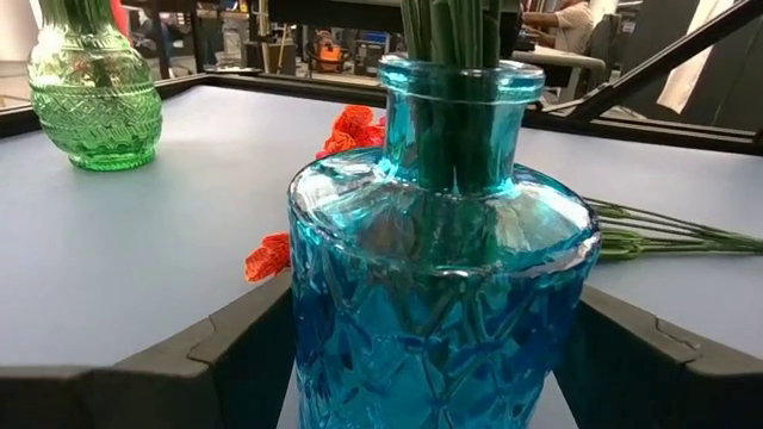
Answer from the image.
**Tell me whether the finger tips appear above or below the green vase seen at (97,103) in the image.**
below

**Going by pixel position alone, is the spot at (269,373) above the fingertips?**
no

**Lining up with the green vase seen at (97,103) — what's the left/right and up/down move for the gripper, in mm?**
200 left; 41 up

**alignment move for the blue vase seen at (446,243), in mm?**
1 right; 29 up

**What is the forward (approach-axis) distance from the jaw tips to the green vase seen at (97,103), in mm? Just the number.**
164

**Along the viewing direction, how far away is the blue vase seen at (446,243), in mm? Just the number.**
66

